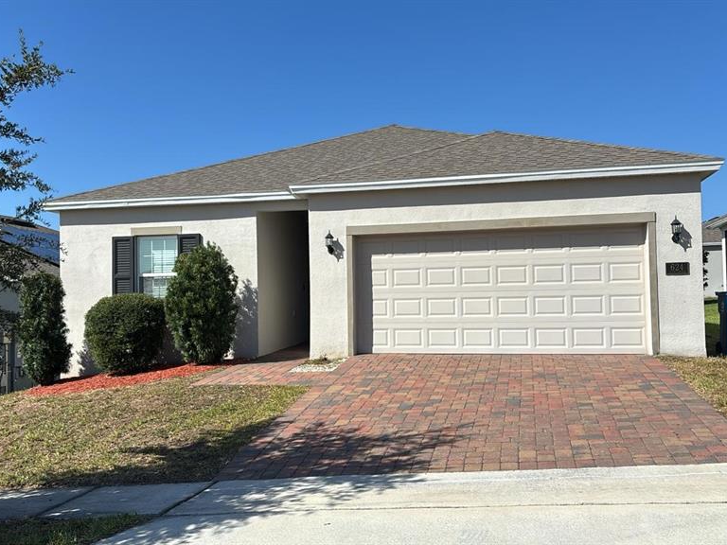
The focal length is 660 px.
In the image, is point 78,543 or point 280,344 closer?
point 78,543

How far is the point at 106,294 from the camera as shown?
13.3m

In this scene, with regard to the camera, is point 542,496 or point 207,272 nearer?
point 542,496

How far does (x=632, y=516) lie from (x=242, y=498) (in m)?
3.08

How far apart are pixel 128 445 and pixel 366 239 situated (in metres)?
5.88

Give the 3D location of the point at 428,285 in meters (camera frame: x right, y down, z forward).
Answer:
(1.14, 0.23, 11.80)

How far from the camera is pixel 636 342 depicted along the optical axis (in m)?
11.0

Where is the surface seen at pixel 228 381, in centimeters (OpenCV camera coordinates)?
(-213, 172, 1033)

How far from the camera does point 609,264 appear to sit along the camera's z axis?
11159mm

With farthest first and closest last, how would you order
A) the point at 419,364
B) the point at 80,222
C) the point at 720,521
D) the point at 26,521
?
the point at 80,222, the point at 419,364, the point at 26,521, the point at 720,521

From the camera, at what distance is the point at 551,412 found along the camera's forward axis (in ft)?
25.2

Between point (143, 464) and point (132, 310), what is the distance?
566cm

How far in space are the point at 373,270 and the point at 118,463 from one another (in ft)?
20.2

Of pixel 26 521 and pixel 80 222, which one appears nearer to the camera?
pixel 26 521

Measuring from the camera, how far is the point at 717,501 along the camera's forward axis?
4932 millimetres

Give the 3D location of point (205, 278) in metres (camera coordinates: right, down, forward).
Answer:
(-2.88, 0.11, 11.95)

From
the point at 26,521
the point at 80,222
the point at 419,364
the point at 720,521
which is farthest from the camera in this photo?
the point at 80,222

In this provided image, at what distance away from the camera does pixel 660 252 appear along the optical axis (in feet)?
35.4

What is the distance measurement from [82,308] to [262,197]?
4.53 metres

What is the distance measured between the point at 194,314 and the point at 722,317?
8.85 metres

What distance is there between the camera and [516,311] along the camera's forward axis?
37.3 feet

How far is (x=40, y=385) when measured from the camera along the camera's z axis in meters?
12.3

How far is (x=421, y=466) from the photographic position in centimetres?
619
